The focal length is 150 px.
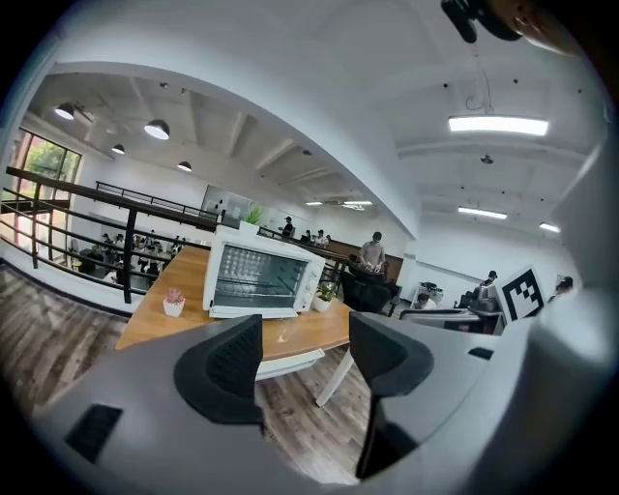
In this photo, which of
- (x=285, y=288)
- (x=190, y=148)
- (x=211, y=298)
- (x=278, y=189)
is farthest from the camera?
(x=278, y=189)

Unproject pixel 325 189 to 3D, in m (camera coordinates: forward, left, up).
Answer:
(5.771, -0.724, 2.257)

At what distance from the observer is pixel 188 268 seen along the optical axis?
630 mm

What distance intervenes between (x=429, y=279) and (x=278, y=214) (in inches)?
245.06

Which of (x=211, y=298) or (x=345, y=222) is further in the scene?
(x=345, y=222)

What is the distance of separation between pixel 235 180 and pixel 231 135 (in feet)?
6.467

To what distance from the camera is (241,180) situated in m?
5.339

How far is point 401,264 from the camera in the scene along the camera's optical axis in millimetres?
4559

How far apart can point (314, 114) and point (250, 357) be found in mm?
2085

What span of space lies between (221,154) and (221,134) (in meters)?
1.272

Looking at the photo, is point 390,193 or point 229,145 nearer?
point 390,193

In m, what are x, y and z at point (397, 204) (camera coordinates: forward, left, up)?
(2.996, -2.078, 0.929)

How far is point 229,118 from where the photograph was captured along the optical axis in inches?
108.64

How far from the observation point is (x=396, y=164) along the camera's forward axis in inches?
105.18

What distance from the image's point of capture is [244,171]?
5290 mm

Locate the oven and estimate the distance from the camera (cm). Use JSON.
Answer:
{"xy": [262, 281], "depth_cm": 73.8}

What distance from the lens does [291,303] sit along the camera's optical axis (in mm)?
589

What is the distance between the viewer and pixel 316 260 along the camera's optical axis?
58.2cm
